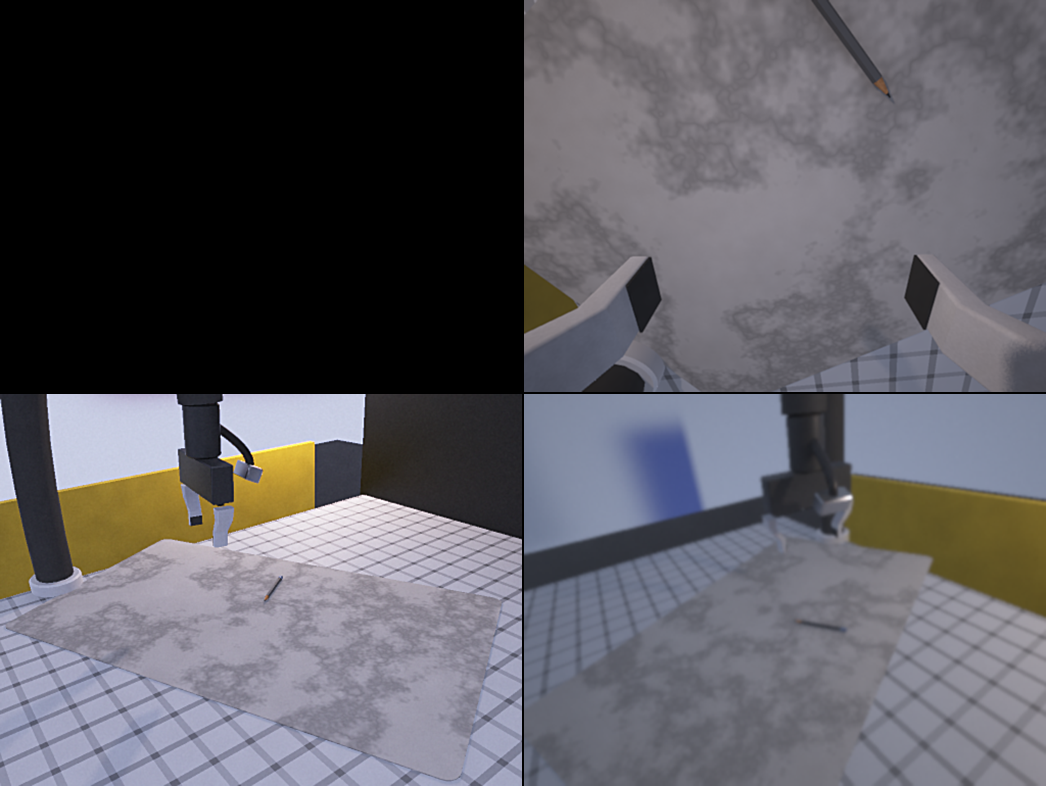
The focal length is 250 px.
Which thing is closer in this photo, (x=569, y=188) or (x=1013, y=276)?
(x=569, y=188)

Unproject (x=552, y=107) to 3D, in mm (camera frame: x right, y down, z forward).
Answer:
(-166, -62, 179)

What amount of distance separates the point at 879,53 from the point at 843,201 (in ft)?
0.36

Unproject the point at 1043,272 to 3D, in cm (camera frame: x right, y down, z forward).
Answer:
(24.5, 7.3, 23.9)

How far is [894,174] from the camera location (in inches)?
7.81

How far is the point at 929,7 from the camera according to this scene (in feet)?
0.50

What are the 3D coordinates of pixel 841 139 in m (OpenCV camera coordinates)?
(0.042, -0.042, 0.187)

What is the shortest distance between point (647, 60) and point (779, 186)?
0.409 feet

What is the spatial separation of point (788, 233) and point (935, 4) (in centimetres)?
18.6

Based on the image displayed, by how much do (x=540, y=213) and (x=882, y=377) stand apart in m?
0.40

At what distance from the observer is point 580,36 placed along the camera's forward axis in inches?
6.32

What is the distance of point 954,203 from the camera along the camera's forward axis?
0.21 metres

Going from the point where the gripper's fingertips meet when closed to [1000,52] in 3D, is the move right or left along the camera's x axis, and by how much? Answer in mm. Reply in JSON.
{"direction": "right", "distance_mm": 141}

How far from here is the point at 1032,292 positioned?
251 millimetres

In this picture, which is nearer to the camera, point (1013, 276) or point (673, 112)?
point (673, 112)

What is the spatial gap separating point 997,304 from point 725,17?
1.163 feet

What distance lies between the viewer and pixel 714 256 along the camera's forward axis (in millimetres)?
232

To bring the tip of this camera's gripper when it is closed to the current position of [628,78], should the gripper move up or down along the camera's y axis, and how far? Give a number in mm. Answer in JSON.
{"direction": "up", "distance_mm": 112}

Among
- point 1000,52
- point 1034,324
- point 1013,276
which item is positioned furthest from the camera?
point 1034,324

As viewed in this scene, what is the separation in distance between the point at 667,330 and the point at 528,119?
22.9cm

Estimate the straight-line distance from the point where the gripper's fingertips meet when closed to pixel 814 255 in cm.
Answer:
13.6

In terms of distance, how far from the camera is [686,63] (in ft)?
0.55

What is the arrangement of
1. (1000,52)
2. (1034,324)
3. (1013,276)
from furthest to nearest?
1. (1034,324)
2. (1013,276)
3. (1000,52)

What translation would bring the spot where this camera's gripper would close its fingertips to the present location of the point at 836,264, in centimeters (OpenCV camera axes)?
(4.9, 3.2, 13.6)

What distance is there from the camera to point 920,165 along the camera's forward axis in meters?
0.20

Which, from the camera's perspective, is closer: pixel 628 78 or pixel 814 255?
pixel 628 78

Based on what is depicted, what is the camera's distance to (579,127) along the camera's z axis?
18.4 cm
